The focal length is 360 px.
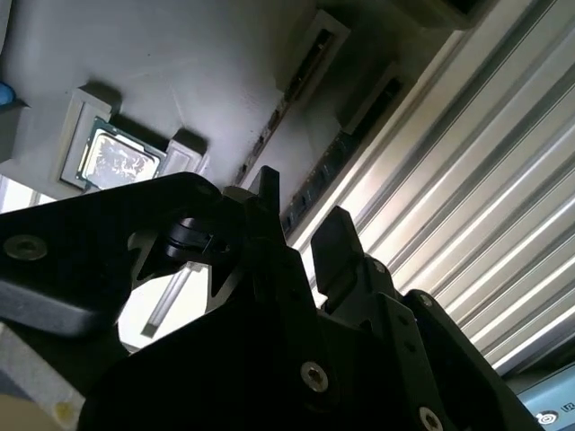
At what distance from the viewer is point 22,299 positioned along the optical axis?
59mm

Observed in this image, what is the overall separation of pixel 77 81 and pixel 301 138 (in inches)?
4.41

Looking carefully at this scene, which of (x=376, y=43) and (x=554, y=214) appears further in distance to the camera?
(x=554, y=214)

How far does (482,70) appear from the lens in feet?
0.58

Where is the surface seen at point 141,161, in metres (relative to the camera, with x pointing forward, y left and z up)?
(0.178, 0.073, 0.027)

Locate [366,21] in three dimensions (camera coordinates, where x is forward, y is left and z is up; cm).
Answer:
(15.9, -3.6, 8.7)

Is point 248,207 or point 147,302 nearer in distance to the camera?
point 248,207

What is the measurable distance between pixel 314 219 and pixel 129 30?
0.14m

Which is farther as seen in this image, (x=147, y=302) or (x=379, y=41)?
(x=147, y=302)

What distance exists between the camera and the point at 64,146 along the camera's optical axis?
17.6cm

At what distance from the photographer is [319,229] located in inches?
6.03

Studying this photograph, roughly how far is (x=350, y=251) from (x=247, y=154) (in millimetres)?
92

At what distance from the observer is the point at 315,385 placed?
0.201 feet

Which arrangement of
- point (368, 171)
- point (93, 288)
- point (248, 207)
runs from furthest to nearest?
point (368, 171) > point (248, 207) > point (93, 288)

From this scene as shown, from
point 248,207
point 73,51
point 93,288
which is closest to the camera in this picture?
point 93,288

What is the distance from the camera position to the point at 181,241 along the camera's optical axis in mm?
97

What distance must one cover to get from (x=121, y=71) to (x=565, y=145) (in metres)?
0.24

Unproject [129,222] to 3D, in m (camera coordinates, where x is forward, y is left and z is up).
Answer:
(0.082, 0.037, -0.002)

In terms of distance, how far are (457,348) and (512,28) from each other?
0.520 feet

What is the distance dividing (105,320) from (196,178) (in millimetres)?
55

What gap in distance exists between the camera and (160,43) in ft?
0.53

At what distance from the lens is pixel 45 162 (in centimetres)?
18.9

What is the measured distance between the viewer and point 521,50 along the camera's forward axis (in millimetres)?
173
